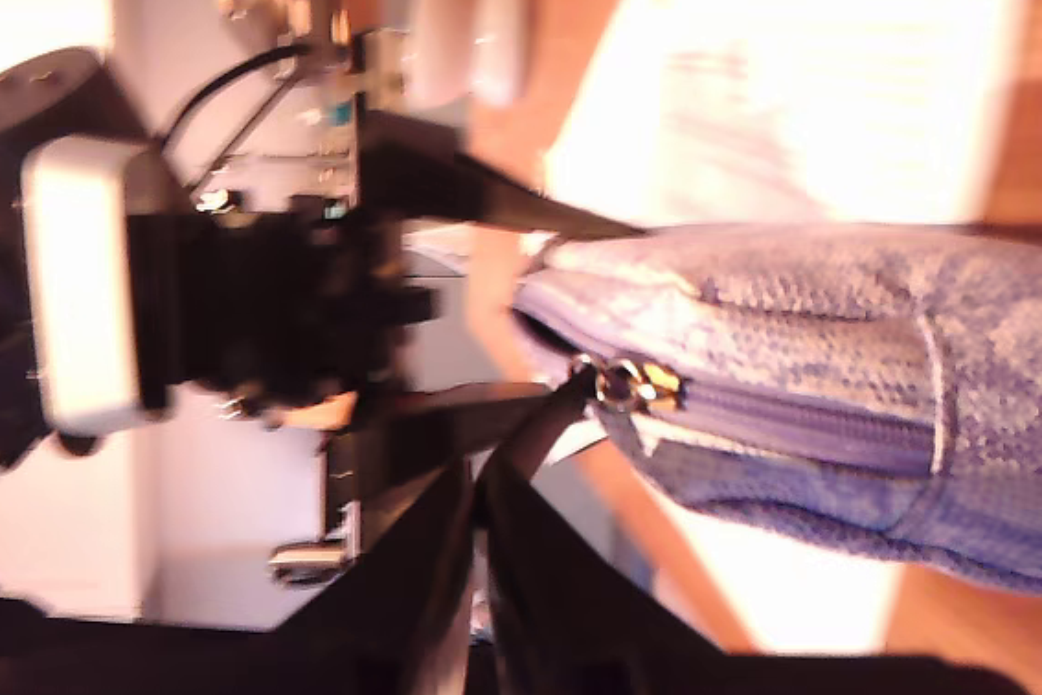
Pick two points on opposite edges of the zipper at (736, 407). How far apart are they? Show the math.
True size: about 9.0 cm
Endpoints: (570, 358), (933, 467)
Size in pixels = sqrt((933 - 570)^2 + (467 - 358)^2) = 379 px
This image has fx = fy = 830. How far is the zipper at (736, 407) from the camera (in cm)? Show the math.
Distance = focal length * true size / size in pixels = 830 * 9.0 / 379 = 19.7 cm
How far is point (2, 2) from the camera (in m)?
2.53
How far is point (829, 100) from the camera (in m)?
0.27
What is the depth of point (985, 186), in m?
0.20
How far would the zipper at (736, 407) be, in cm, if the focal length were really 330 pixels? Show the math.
Distance = focal length * true size / size in pixels = 330 * 9.0 / 379 = 7.8 cm
